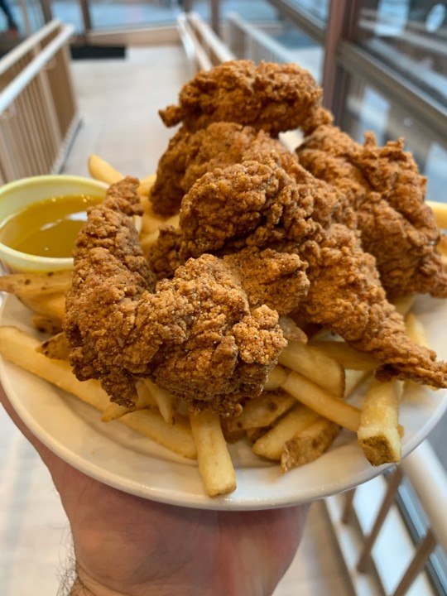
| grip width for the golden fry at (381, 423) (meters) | 0.017 |
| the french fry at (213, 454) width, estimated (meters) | 0.014 |
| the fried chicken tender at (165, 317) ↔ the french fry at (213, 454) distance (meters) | 0.070 |
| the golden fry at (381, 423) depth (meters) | 0.344 |
